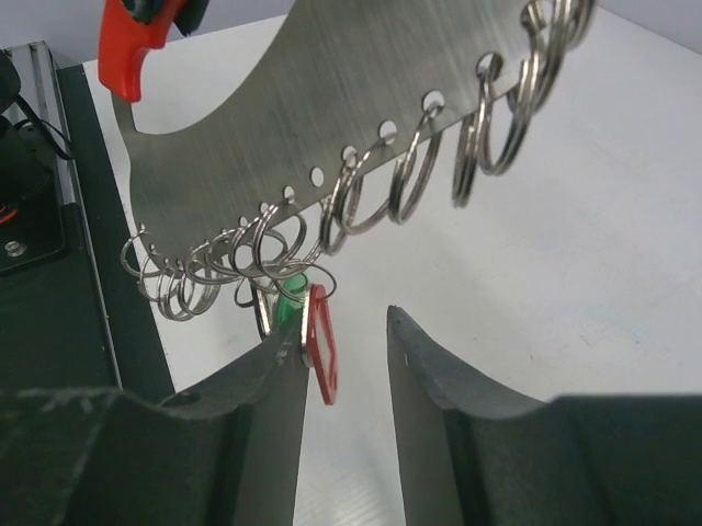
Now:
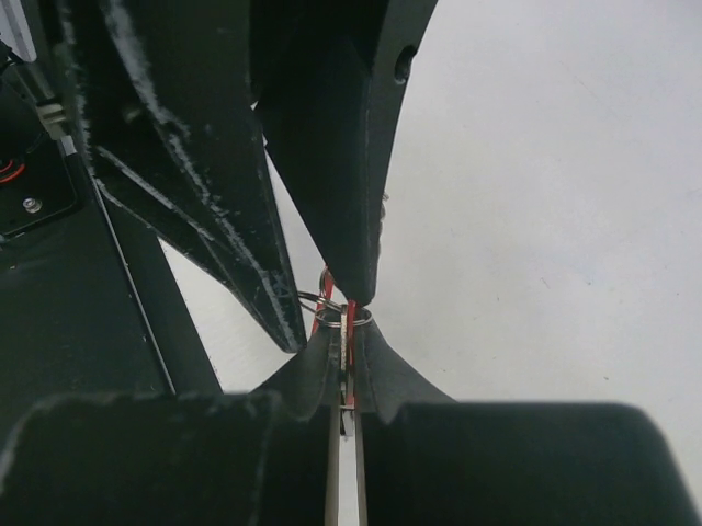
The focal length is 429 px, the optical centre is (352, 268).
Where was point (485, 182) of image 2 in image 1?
[505, 236]
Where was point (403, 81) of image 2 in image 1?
moved
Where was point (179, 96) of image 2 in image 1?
moved
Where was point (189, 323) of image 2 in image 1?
[167, 382]
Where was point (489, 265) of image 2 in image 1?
[518, 321]
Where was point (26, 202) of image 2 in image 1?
[9, 245]
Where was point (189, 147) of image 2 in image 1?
moved
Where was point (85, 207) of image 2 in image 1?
[72, 256]
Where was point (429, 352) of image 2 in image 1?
hidden
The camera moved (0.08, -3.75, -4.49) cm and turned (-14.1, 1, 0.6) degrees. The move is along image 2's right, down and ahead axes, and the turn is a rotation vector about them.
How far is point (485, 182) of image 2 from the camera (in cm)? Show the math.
Same point in image 1: (505, 236)
Lens distortion: small
With the camera's turn undone = (505, 236) rotated by (14.1, -1, -0.6) degrees = (503, 124)
Parallax in y = 124 - 182 = -58 px
Pixels from centre = 124 - 268 = -144 px
Depth = (focal length × move down - pixels from centre × move ahead) / parallax = (429 × (-3.75) - (-144) × (-4.49)) / (-58) = (-1608.75 - 646.56) / (-58) = -2255.31 / (-58) = 38.9 cm
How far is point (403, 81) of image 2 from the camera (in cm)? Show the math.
Same point in image 1: it moved, so can't triangulate
Depth by eye ≈ 10.6 cm
